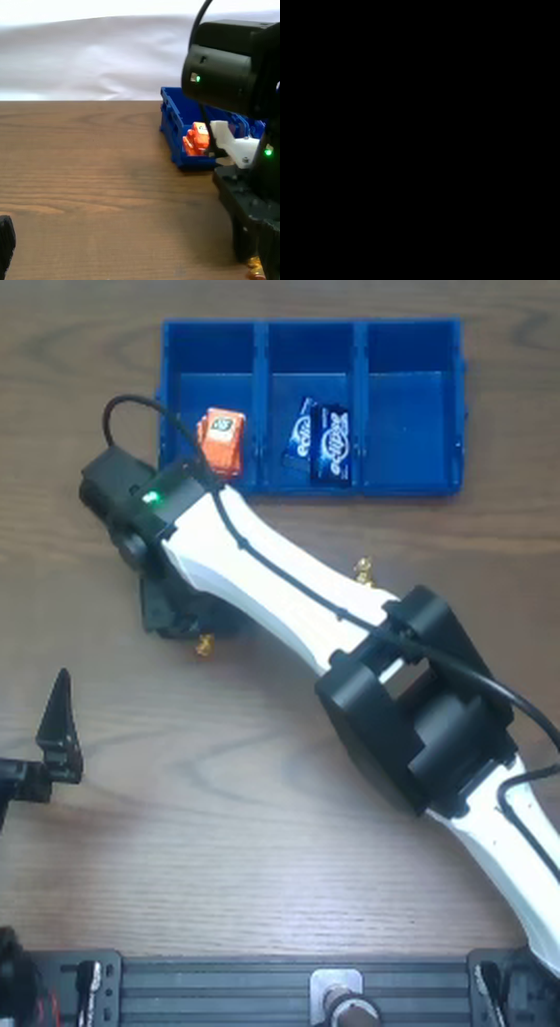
Could you estimate how far the orange candy at (198, 140) is from the fingertips of the gripper? Use metres. Tell me briefly.
=> Something like 0.319 m.
